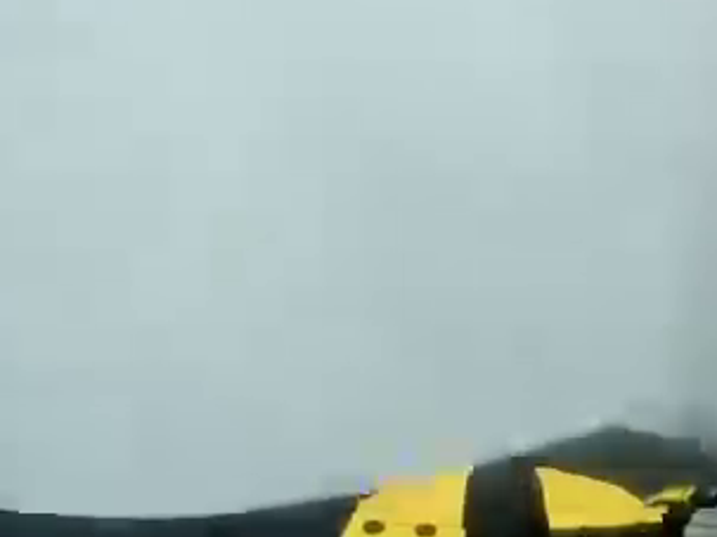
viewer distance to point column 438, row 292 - 56 cm
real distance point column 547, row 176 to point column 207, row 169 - 42 cm
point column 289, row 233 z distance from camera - 51 cm
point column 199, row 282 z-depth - 48 cm
